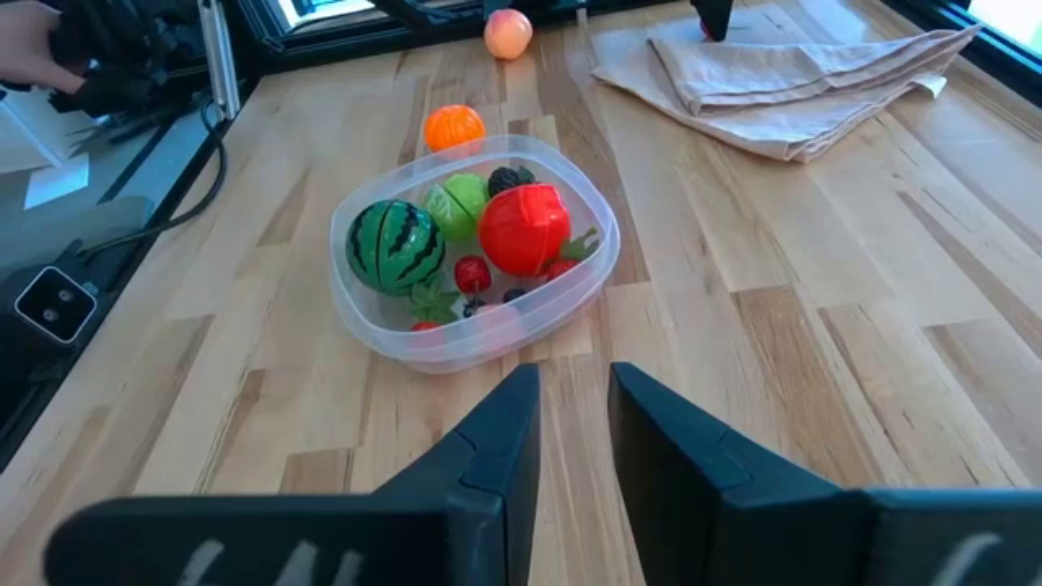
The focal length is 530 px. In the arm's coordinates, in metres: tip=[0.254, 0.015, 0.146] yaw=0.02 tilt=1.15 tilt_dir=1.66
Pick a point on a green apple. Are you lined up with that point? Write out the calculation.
Green apple: at (458, 197)
Spot straight below the gripper: below the picture
Error right in the picture ≈ -0.073 m
Error up in the picture ≈ 0.211 m
Picture right, in the arm's axes = (cos(yaw), sin(yaw)) = (cos(0.02), sin(0.02)) = (1.000, 0.020)
Picture up, in the arm's axes = (-sin(yaw), cos(yaw)) = (-0.020, 1.000)
Move = error right · picture right + error up · picture up = -0.073 · (1.000, 0.020) + 0.211 · (-0.020, 1.000) = (-0.077, 0.210) m
Target = tip + move = (0.254, 0.015) + (-0.077, 0.210) = (0.177, 0.225) m
Distance to move = √((-0.077)² + 0.210²) = 0.224 m
Lined up (within 0.02 m)? 0.224 ≥ 0.02, so no
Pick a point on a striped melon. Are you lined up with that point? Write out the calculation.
Striped melon: at (396, 241)
Spot straight below the gripper: below the picture
Error right in the picture ≈ -0.105 m
Error up in the picture ≈ 0.172 m
Picture right, in the arm's axes = (cos(yaw), sin(yaw)) = (cos(0.02), sin(0.02)) = (1.000, 0.020)
Picture up, in the arm's axes = (-sin(yaw), cos(yaw)) = (-0.020, 1.000)
Move = error right · picture right + error up · picture up = -0.105 · (1.000, 0.020) + 0.172 · (-0.020, 1.000) = (-0.108, 0.170) m
Target = tip + move = (0.254, 0.015) + (-0.108, 0.170) = (0.146, 0.185) m
Distance to move = √((-0.108)² + 0.170²) = 0.201 m
Lined up (within 0.02 m)? 0.201 ≥ 0.02, so no
